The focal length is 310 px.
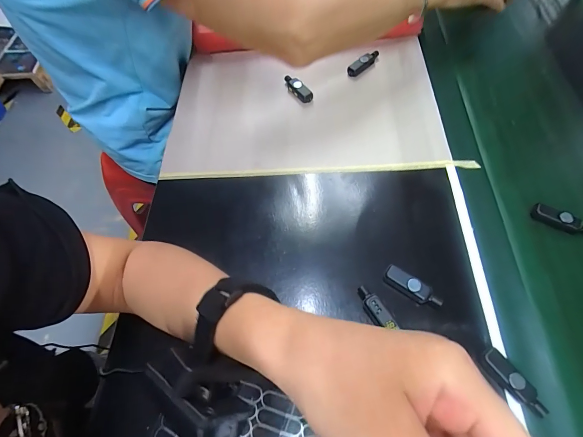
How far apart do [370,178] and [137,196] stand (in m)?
0.645

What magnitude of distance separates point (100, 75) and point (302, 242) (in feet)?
1.330

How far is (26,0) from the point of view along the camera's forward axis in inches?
15.10

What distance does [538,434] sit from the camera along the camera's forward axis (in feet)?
0.816

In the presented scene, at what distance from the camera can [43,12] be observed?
395 mm

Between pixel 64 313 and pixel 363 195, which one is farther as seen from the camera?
pixel 363 195

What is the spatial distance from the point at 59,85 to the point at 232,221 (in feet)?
1.333

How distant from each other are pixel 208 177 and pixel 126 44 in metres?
0.240

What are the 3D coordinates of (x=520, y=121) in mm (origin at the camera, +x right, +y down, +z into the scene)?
(308, -131, 419)

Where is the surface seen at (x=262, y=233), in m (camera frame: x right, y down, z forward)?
(-0.033, 0.017, 0.356)

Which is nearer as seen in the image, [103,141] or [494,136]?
[494,136]

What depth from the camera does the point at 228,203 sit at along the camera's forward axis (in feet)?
1.247

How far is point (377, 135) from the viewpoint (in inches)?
17.67

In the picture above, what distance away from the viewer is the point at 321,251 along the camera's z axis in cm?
34.7

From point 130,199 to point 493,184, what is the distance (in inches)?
30.94

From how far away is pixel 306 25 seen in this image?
339mm

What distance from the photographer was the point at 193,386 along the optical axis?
16.4cm

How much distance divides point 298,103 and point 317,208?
0.575 ft

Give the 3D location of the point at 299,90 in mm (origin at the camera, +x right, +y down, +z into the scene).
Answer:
(12, -181, 444)

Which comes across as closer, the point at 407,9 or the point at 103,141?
the point at 407,9

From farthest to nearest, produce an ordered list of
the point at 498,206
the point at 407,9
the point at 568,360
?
the point at 407,9 → the point at 498,206 → the point at 568,360

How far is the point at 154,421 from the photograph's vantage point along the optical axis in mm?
275

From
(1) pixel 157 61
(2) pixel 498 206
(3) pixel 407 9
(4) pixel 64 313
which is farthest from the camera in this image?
(1) pixel 157 61
